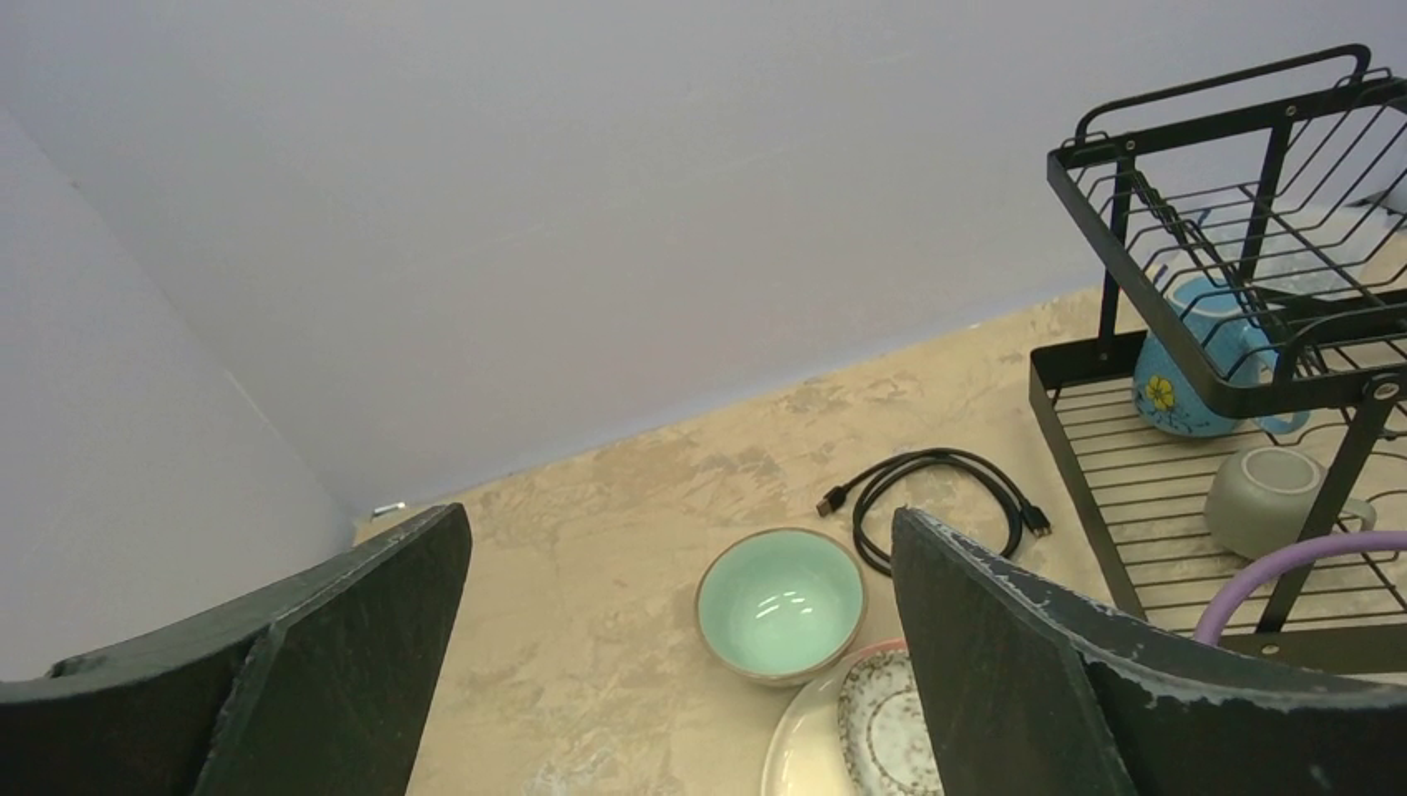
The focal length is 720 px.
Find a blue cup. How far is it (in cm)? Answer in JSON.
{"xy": [1160, 388], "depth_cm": 54.3}
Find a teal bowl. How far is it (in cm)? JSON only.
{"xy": [778, 601], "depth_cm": 52.5}
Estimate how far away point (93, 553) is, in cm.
47.6
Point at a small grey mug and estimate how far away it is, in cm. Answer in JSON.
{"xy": [1268, 481], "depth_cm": 44.5}
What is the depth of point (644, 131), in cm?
60.9
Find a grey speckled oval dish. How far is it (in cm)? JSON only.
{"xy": [891, 763], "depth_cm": 43.4}
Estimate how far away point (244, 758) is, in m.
0.077
